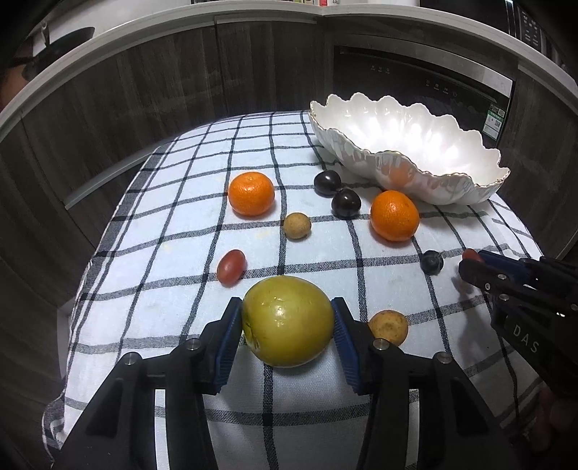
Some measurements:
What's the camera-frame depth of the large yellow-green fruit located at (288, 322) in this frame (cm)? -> 8.8 centimetres
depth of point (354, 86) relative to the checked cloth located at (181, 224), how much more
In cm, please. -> 37.5 centimetres
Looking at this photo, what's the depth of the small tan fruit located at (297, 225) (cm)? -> 18.0 centimetres
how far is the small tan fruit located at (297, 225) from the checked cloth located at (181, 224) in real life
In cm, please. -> 11.8 centimetres
